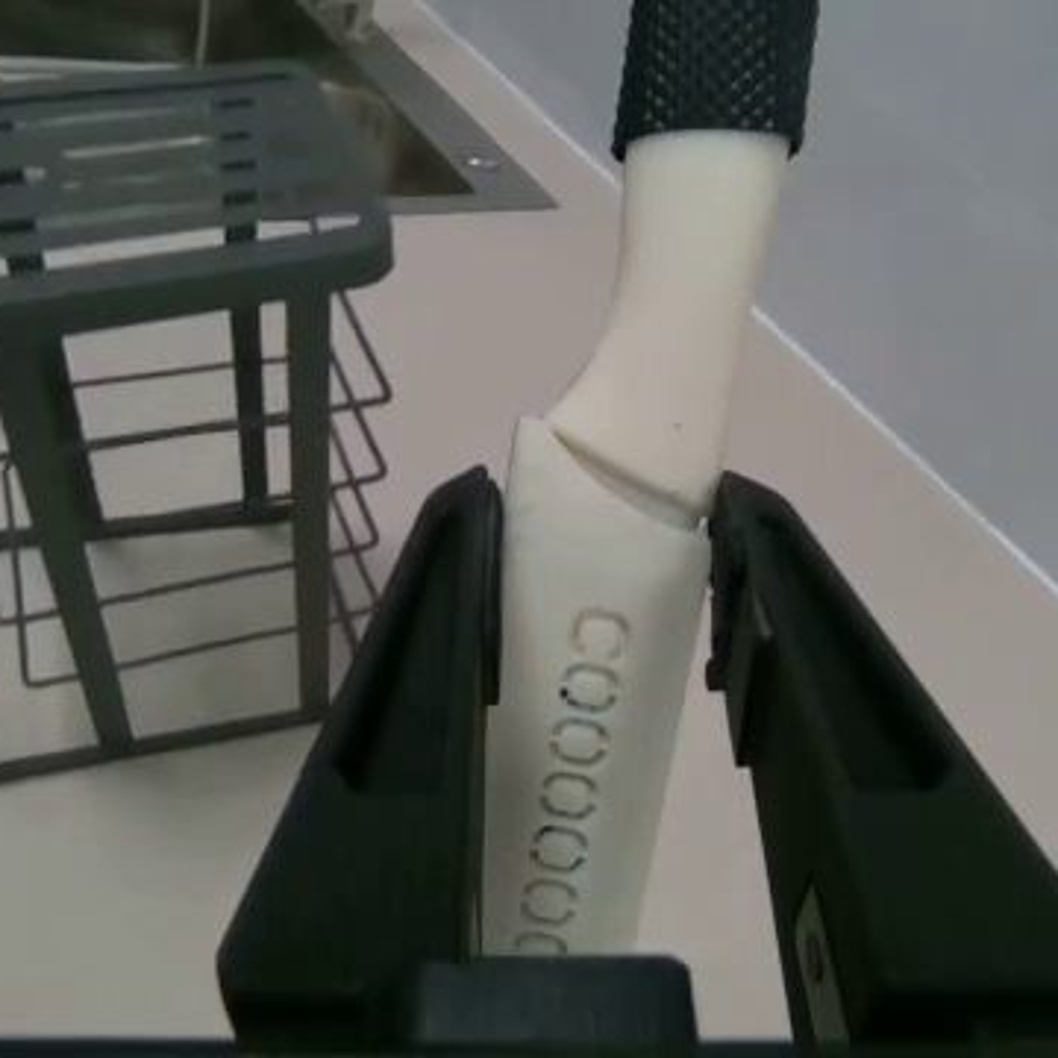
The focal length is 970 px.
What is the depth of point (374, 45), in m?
0.845
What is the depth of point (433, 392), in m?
0.533
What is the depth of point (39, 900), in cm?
32.2
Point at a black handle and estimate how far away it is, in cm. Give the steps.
Position in the image: (715, 63)
Opposite edges: (624, 80), (806, 80)
Span in pixels = 806 - 624 = 182 px
True span: about 2.0 cm
Distance = focal length * true span / span in pixels = 970 * 2.0 / 182 = 10.7 cm
